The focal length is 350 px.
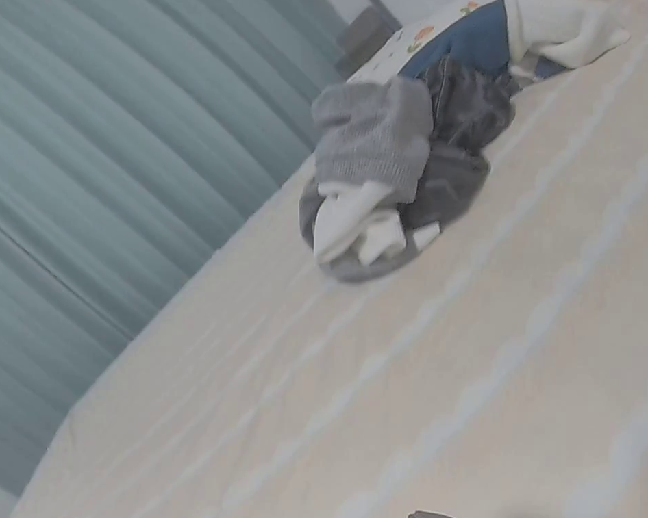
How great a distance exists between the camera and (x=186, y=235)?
1489mm

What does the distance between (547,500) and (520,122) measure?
376mm

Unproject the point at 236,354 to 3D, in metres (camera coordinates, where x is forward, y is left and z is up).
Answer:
(0.417, 0.106, -0.117)

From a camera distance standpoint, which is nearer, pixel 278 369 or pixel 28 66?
pixel 278 369

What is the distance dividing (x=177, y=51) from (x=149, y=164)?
488 mm

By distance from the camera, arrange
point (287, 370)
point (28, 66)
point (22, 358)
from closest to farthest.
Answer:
point (287, 370) → point (28, 66) → point (22, 358)

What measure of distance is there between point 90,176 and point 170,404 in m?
1.301

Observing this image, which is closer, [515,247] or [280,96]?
[515,247]

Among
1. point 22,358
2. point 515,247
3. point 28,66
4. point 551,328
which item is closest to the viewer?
point 551,328

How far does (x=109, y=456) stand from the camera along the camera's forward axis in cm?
44.1

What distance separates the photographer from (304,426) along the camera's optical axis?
9.29 inches

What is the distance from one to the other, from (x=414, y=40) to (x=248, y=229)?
660mm

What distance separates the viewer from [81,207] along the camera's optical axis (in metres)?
1.330

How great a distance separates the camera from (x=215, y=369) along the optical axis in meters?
0.427

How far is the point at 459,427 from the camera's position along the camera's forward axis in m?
0.165

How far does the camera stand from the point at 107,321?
4.751 ft

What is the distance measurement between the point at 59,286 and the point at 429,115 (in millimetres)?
1649

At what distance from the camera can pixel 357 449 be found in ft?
0.628

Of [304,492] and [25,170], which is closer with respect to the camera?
[304,492]

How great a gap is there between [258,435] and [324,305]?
149mm

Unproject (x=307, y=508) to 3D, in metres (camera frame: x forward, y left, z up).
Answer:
(0.174, 0.004, -0.143)

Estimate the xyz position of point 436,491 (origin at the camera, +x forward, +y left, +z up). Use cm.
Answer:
(14.3, -5.8, -10.3)

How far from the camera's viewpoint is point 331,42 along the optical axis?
1.495 metres
